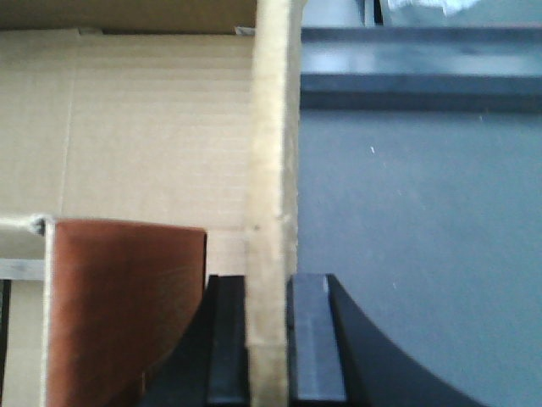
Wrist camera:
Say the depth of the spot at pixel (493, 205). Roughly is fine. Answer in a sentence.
It's roughly 24 inches from the lens.
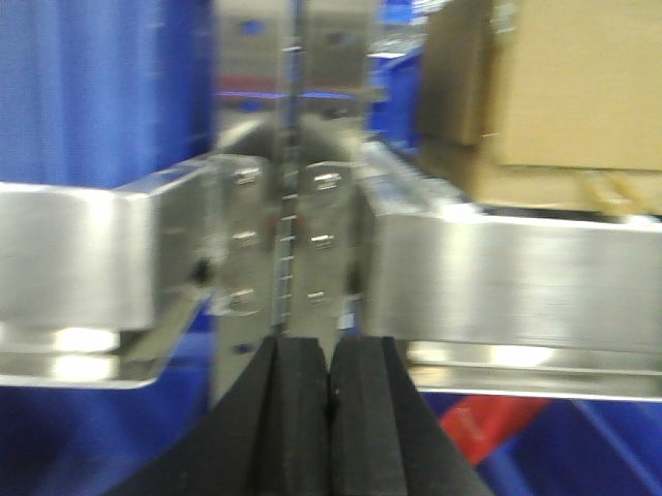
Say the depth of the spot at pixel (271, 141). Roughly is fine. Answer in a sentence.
It's roughly 14 inches from the lens.
